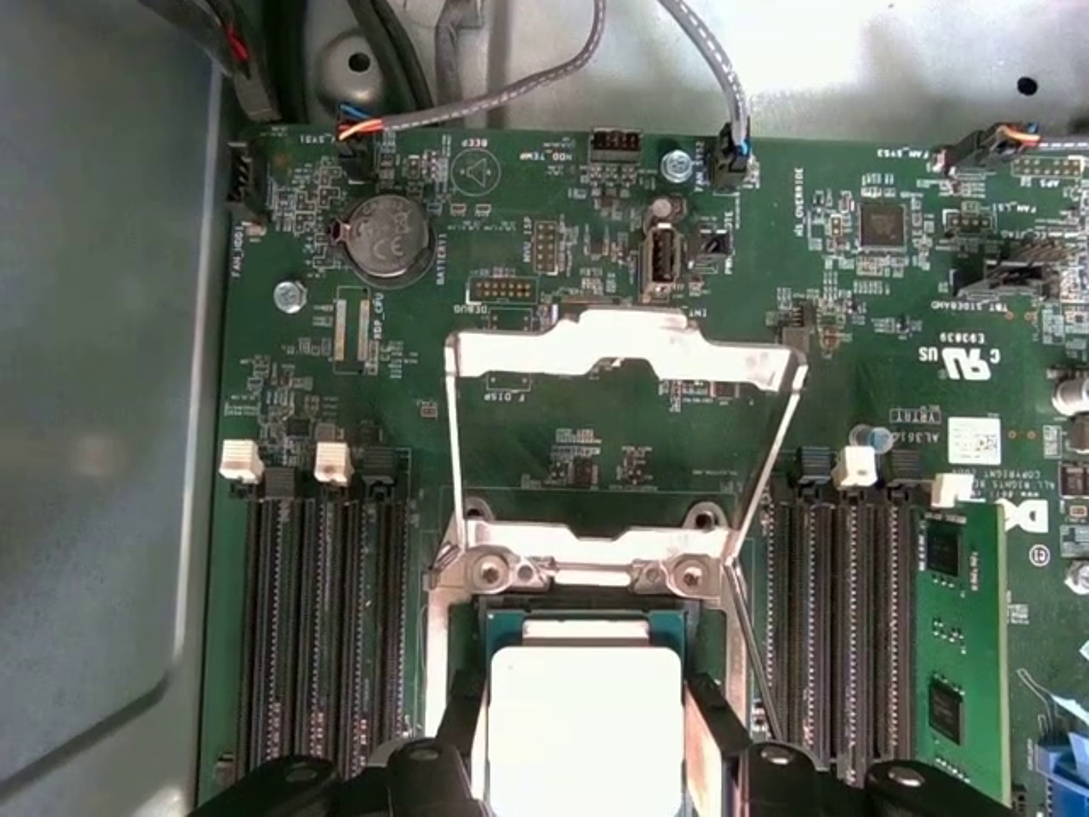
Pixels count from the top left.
**Question:** The chip @ (878, 217) — depth, in metres? No need to be exact. Answer in JSON.
**Answer:** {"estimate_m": 0.17}

**Question:** Before I do anything, I need to know how wide the chip @ (878, 217) is. Answer in metres. No need to be exact. Answer in JSON.
**Answer:** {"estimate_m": 0.01}

**Question:** how far away is the green motherboard @ (928, 293) from the camera in this shot
Answer in metres. No need to be exact. Answer in JSON.
**Answer:** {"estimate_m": 0.17}

